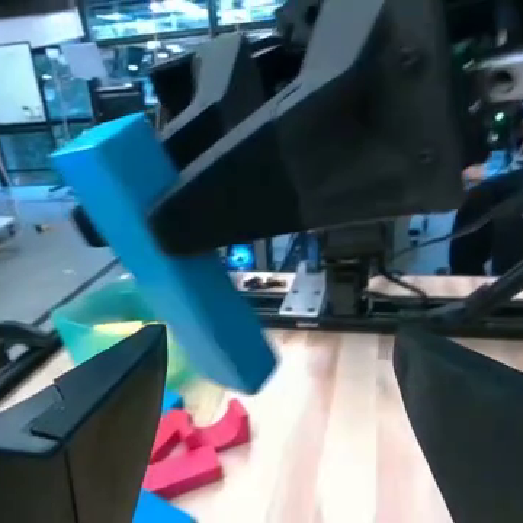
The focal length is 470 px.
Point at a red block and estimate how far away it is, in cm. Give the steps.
Pixel: (189, 471)
Opposite edges: (174, 457), (188, 492)
Apparent size = sqrt((188 - 174)**2 + (492 - 457)**2) = 38 px
True size ~ 3.0 cm
Depth = focal length * true size / apparent size = 470 * 3.0 / 38 = 37.1 cm
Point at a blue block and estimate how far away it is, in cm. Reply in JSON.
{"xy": [115, 167], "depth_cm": 10.6}
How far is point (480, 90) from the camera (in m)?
0.11
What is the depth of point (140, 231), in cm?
11.2
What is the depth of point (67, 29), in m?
4.26
